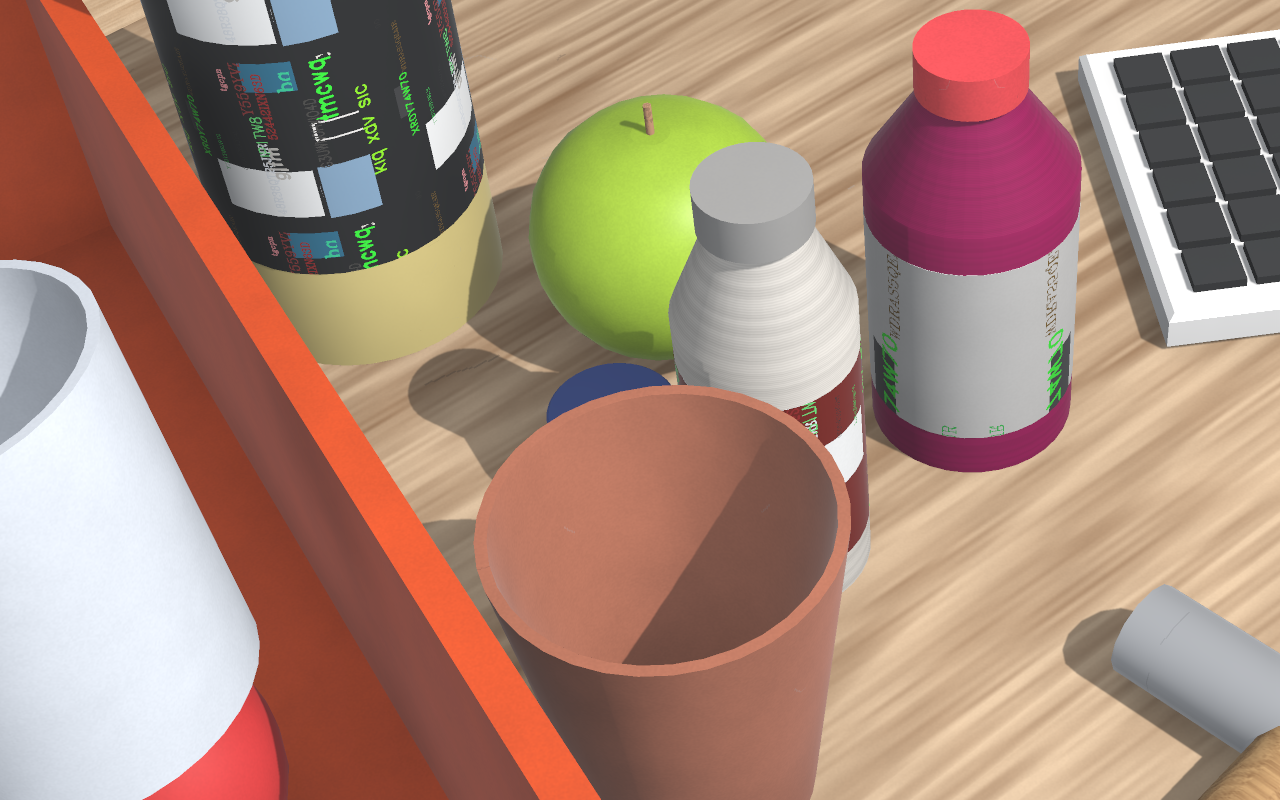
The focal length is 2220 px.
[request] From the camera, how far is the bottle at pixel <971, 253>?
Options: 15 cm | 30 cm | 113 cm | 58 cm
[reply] 58 cm
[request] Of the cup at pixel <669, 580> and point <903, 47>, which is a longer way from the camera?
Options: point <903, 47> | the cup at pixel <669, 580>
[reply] point <903, 47>
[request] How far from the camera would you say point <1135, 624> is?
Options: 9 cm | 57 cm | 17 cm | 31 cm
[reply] 57 cm
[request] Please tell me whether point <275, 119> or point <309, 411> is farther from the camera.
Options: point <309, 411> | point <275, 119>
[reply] point <275, 119>
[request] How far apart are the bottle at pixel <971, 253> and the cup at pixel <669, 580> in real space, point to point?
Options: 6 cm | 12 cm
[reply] 12 cm
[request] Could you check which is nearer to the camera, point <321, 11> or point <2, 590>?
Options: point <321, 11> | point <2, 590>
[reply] point <2, 590>
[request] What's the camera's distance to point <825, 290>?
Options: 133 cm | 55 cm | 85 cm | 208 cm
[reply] 55 cm
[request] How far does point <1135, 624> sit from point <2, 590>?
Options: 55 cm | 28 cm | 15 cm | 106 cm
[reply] 28 cm
